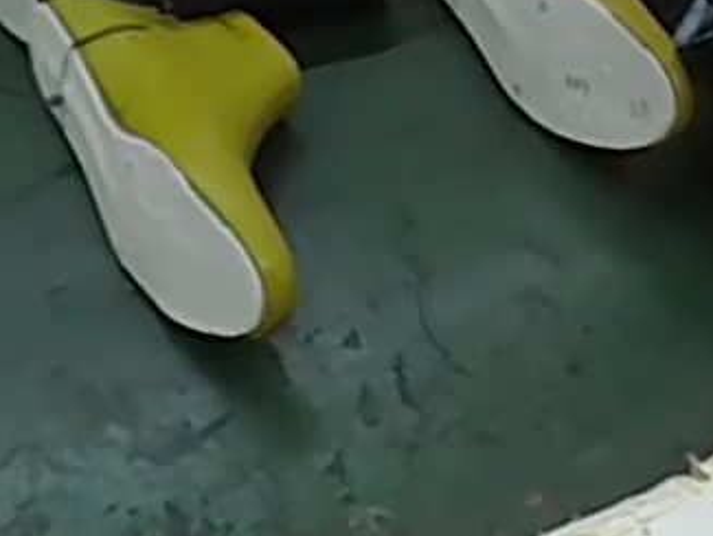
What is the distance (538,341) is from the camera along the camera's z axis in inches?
24.63

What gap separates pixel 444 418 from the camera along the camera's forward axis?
1.954 feet

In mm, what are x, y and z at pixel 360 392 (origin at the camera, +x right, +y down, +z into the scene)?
(2, 57, 610)

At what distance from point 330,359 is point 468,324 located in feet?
0.223

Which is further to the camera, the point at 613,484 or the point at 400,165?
the point at 400,165

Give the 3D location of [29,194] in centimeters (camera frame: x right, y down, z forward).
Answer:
(-16.4, -3.7, 68.8)

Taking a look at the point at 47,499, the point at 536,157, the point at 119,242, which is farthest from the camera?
the point at 536,157

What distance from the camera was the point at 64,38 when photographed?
2.271ft

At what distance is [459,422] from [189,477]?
0.120m

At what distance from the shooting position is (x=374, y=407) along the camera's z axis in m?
0.604

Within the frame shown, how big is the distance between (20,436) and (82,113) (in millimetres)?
168

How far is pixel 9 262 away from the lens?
66.3cm

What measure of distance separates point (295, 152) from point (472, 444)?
8.61 inches

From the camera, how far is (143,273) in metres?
0.636

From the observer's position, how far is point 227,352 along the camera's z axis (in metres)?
0.628

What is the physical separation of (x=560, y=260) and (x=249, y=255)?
0.176 meters

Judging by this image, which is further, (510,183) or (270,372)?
(510,183)

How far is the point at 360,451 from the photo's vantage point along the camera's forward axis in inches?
23.19

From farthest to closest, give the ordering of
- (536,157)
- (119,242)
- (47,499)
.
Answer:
(536,157) > (119,242) > (47,499)

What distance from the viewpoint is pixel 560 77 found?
0.707 metres

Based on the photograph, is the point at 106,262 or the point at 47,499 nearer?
the point at 47,499

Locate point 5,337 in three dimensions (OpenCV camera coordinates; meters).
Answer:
(-0.162, 0.032, 0.635)

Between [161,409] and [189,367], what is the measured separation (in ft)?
0.088
